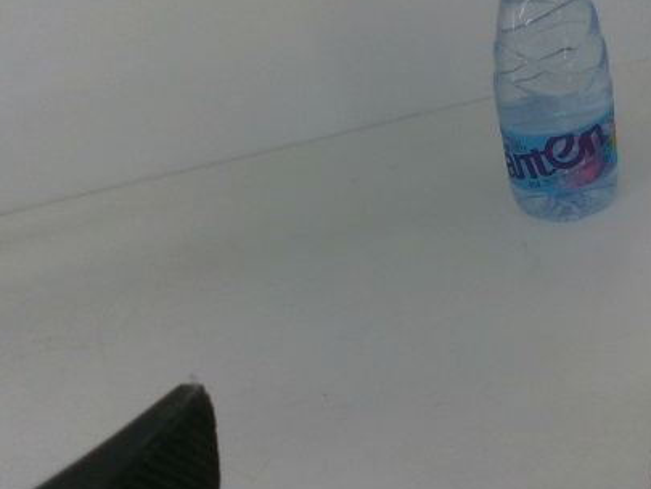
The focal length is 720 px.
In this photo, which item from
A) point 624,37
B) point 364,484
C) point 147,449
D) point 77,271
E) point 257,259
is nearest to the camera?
point 147,449

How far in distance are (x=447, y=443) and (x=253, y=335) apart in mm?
146

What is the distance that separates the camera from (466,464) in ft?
0.97

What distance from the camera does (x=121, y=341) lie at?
17.65 inches

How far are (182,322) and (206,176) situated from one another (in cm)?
21.1

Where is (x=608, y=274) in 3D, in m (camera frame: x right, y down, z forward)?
(0.149, 0.016, 0.373)

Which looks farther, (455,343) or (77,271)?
(77,271)

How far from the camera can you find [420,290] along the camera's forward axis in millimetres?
408

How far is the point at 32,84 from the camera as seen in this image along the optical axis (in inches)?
23.93

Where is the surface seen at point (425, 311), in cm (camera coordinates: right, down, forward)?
(5.4, 3.6, 39.2)

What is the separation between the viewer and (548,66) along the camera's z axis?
0.38 metres

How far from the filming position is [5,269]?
0.57m

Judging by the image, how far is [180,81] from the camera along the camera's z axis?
604 millimetres

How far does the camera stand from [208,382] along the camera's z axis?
0.39m

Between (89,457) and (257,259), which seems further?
(257,259)

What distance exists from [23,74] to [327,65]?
0.24m

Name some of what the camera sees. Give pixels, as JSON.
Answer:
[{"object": "water bottle", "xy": [555, 94]}]

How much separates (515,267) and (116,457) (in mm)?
336
